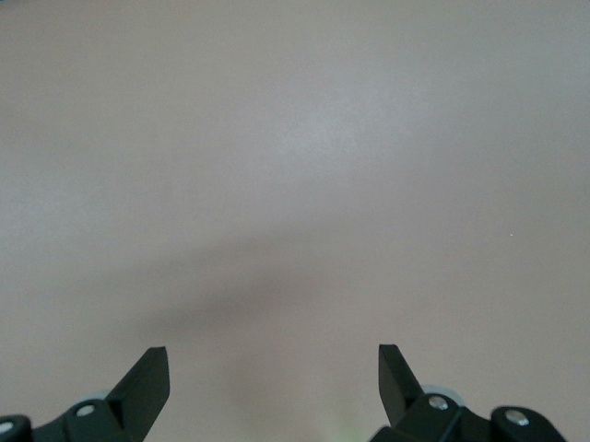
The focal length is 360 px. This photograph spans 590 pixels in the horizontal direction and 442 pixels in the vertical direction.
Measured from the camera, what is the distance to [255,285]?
0.645 metres

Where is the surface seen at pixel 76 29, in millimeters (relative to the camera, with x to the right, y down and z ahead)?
(-369, -321, 589)

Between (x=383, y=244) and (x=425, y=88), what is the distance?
27.9 cm

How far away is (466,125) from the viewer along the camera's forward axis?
2.024ft

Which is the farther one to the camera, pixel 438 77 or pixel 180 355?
pixel 180 355

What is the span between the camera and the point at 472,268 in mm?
647

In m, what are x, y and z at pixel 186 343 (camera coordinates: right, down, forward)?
(-0.204, 0.225, 0.656)

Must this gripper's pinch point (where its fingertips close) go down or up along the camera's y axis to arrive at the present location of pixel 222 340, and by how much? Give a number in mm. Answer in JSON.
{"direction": "down", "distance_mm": 158}

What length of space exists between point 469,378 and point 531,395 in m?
0.128

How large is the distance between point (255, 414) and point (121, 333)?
0.965 ft

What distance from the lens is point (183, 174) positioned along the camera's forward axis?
0.621m

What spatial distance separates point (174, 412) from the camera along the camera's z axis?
671 millimetres

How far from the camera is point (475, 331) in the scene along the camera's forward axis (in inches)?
26.05

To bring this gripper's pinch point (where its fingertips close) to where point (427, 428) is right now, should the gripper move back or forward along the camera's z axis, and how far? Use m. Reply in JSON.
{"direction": "back", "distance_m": 0.069}

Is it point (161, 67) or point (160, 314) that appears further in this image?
point (160, 314)

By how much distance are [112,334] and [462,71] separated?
2.554ft

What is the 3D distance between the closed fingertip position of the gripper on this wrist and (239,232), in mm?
481

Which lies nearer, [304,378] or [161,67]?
[161,67]

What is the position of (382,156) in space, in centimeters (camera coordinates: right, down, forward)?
(14.8, -11.6, 62.2)

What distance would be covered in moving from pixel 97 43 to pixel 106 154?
0.183 meters

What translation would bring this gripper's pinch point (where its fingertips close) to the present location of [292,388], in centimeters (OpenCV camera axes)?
(0.2, 25.3, 50.6)

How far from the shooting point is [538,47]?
0.602 m

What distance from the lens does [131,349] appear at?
2.142ft

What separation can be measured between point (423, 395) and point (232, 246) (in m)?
0.547

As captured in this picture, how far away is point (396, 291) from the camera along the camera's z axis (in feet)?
2.133
